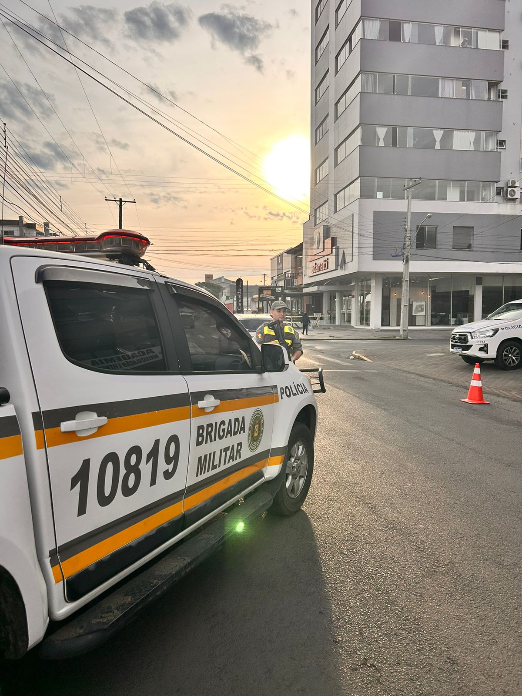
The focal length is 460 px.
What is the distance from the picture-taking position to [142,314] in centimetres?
244

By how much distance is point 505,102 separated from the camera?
3834 centimetres

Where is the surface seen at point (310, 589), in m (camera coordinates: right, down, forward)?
(0.30, 1.47, 2.84)

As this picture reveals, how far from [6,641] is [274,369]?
2234 millimetres

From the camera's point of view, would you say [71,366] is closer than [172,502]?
Yes

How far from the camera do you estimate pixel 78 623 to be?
6.04 feet

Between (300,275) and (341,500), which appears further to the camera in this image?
(300,275)

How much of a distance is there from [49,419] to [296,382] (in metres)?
2.54

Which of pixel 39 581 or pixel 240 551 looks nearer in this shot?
pixel 39 581

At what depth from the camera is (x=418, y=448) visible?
5879mm

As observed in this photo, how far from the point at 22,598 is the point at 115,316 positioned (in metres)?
1.22

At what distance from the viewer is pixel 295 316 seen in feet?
150

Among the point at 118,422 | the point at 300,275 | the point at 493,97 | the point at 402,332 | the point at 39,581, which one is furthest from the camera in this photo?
the point at 300,275

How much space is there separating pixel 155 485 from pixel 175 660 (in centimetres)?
85

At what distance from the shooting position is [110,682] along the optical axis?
209cm

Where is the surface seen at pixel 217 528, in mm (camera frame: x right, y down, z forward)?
(-257, 1071, 2756)

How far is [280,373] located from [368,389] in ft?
22.9

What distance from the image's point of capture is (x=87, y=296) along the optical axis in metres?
2.10

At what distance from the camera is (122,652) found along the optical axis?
229cm

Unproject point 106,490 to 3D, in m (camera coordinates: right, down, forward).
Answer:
(-0.65, 0.59, 1.95)

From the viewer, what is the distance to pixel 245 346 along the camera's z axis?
3418 millimetres

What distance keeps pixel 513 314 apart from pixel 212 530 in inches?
504

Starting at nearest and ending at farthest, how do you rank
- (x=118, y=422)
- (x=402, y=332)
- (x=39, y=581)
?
(x=39, y=581)
(x=118, y=422)
(x=402, y=332)
